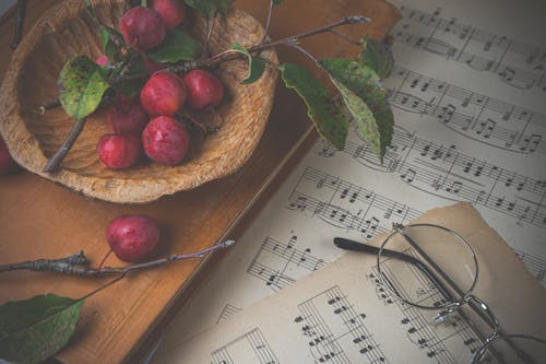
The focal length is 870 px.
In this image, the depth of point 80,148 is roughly 18 in.
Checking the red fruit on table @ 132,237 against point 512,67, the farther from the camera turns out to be point 512,67.
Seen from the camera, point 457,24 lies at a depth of 24 in.
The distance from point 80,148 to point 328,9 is 7 in.
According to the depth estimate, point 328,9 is 22 in from the camera.
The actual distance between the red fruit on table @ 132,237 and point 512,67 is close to 11 in.
